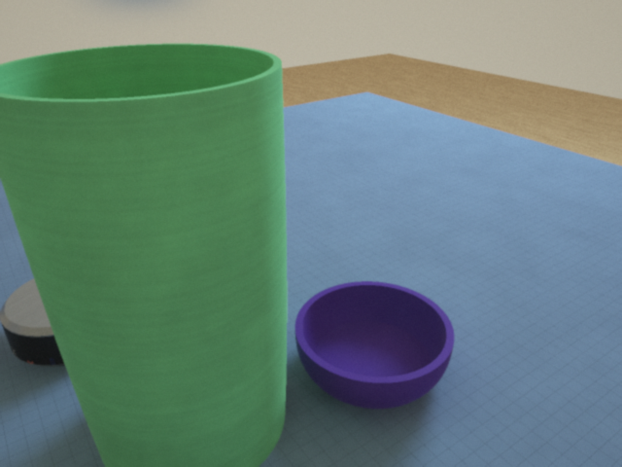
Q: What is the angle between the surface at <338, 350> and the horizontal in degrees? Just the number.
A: 0
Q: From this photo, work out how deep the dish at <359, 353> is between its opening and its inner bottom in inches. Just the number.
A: 1
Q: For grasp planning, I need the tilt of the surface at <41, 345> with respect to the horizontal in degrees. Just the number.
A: 90
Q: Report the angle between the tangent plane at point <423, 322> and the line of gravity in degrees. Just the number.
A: 14
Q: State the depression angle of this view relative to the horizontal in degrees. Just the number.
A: 29
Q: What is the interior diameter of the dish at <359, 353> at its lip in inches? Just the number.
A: 4
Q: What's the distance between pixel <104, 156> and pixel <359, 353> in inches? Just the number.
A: 10
